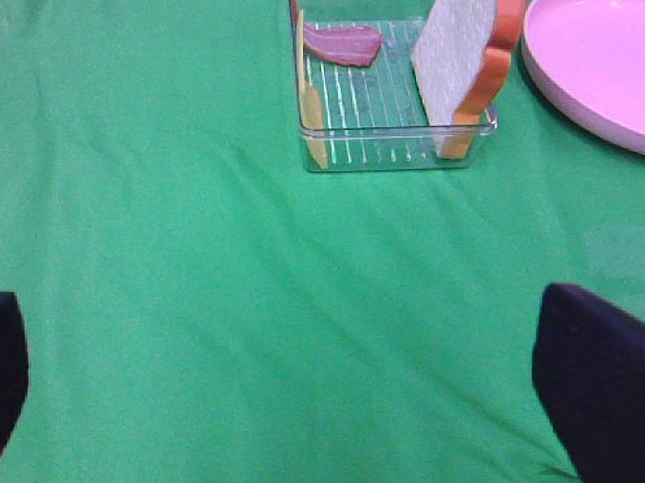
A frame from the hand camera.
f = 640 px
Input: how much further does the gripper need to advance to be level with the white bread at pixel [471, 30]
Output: 31.5 cm
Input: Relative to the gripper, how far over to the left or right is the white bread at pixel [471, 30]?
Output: 12.8 cm right
